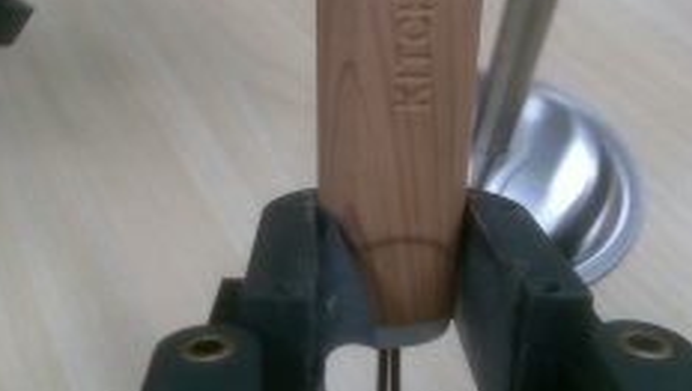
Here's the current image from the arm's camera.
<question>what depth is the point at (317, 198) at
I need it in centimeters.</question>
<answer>roughly 10.6 cm</answer>
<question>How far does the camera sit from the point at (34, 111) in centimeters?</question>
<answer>roughly 33.2 cm</answer>
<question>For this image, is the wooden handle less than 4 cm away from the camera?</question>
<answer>nope</answer>
